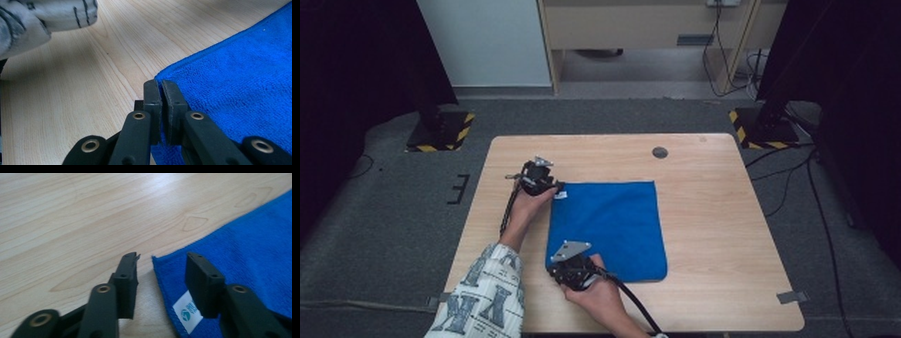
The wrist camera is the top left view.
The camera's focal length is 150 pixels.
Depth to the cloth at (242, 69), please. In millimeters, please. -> approx. 140 millimeters
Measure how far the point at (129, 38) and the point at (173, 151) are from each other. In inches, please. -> approx. 5 inches
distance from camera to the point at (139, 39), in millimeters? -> approx. 175 millimeters
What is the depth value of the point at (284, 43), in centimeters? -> approx. 15 centimeters
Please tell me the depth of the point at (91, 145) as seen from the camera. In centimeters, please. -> approx. 6 centimeters
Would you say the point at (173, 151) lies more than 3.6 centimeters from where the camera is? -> yes
